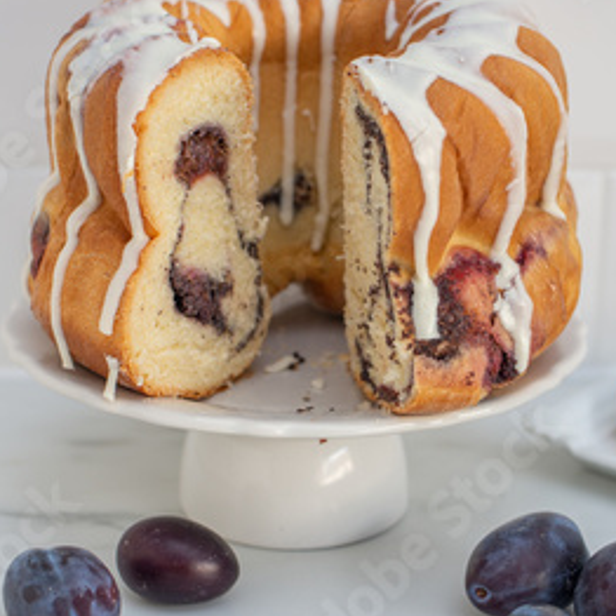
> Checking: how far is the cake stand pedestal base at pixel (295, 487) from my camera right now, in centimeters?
80.2 centimeters.
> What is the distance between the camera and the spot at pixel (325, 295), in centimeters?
89.0 centimeters.
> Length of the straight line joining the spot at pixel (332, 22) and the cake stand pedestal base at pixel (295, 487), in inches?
8.1 inches.
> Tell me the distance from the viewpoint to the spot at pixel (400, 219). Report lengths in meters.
0.757 meters.
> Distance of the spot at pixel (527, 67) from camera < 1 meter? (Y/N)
Y.
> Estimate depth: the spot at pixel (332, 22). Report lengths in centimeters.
85.2 centimeters.
